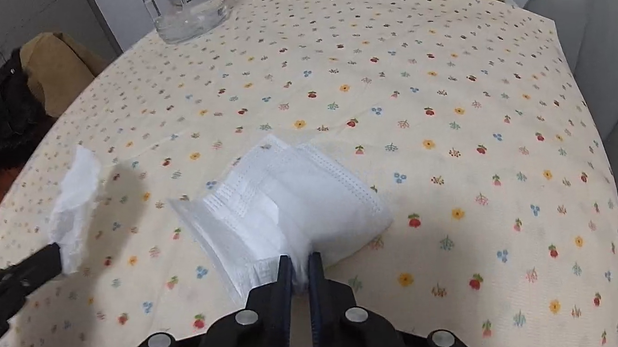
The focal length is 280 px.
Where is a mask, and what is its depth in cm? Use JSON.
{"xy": [296, 205], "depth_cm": 13.1}
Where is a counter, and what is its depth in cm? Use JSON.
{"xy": [458, 66], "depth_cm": 20.8}
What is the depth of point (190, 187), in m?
0.183
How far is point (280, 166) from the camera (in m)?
0.151
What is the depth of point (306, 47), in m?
0.261
